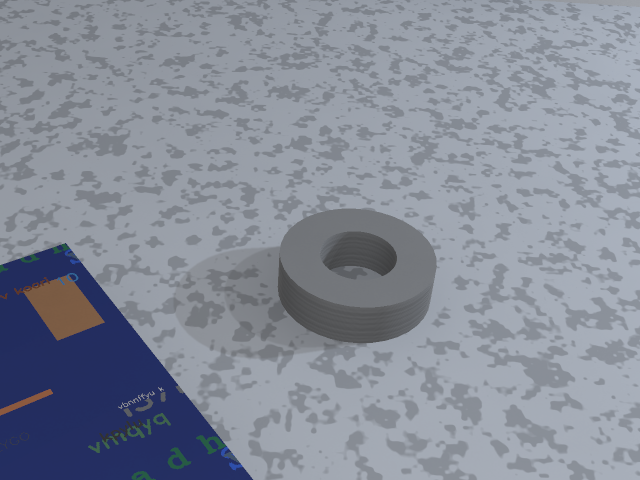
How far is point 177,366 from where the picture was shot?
0.364m

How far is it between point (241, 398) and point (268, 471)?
0.114 feet

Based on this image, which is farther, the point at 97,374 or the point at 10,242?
the point at 10,242

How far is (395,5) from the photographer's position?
0.640m

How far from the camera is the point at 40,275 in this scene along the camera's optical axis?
0.375 meters

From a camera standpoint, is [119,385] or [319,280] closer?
[119,385]

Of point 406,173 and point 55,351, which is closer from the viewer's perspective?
point 55,351

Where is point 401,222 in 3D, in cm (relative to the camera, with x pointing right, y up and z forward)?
(3.5, 0.8, 41.5)

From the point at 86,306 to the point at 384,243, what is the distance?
0.125m

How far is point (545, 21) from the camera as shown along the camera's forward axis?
2.087ft

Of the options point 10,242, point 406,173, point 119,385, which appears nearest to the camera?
point 119,385

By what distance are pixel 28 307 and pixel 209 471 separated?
10.4 cm

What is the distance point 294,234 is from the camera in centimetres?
40.3

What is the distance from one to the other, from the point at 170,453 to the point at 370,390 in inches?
3.35

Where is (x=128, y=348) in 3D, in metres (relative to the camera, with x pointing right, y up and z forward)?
(-0.069, -0.039, 0.347)

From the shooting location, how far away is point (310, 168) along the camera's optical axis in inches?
18.80

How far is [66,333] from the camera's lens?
351 millimetres

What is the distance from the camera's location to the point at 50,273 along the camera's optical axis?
37.6cm

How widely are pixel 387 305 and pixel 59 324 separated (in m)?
0.124

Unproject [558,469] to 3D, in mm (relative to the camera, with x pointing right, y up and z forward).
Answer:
(84, -81, 337)

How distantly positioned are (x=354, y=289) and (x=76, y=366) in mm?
110

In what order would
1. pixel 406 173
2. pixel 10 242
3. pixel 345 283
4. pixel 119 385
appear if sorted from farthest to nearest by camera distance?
pixel 406 173
pixel 10 242
pixel 345 283
pixel 119 385

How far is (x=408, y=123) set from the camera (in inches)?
20.43
